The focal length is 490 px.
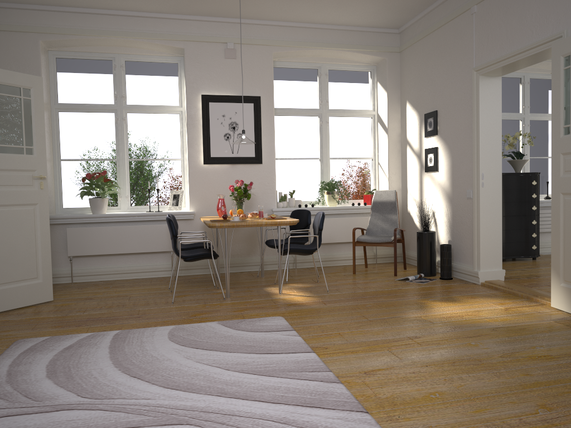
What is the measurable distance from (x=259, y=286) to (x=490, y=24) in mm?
3579

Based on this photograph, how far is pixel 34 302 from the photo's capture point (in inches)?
184

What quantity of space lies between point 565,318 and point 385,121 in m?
3.83

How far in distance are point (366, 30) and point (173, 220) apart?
3.58 meters

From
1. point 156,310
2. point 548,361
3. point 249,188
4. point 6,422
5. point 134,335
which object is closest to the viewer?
point 6,422

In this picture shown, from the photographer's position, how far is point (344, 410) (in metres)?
2.28

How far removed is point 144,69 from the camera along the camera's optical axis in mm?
6366

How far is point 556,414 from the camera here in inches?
87.3

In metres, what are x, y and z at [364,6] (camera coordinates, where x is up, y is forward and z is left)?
(2.47, 5.87, -0.70)

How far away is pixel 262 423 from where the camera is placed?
217 centimetres

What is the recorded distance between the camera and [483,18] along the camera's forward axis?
4995 mm

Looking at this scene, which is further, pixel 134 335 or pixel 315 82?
pixel 315 82

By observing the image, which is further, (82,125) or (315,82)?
(315,82)

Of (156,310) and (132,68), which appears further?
(132,68)

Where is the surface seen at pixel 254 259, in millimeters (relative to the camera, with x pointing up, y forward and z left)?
(-582, 6401, 657)

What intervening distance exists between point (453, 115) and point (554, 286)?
231 cm

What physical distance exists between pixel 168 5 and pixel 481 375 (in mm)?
5128

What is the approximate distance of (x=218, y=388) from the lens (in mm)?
2570

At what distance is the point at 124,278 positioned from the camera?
19.7ft

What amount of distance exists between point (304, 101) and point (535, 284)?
3788 millimetres

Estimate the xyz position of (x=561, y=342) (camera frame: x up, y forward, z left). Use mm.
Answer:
(-838, 3234, -1676)

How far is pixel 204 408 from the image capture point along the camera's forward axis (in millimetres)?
2335

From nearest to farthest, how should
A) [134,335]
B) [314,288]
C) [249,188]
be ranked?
[134,335], [314,288], [249,188]
